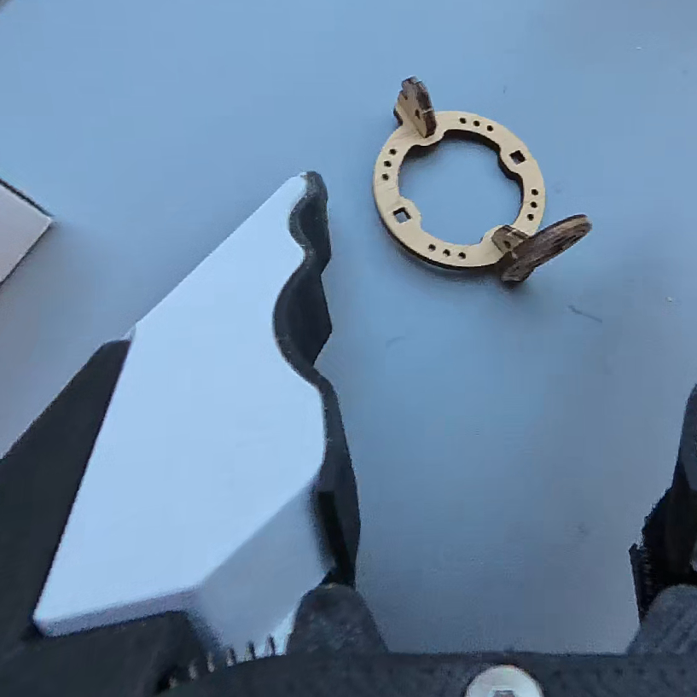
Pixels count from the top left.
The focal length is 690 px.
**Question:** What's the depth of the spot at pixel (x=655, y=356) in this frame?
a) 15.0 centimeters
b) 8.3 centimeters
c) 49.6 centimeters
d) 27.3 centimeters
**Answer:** a)

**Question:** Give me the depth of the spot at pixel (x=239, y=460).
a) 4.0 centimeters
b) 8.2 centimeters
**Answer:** b)

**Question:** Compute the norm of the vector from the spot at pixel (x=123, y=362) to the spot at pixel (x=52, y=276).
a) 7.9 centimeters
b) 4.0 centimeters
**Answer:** a)

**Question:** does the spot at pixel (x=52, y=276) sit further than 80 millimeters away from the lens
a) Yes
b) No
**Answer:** a)

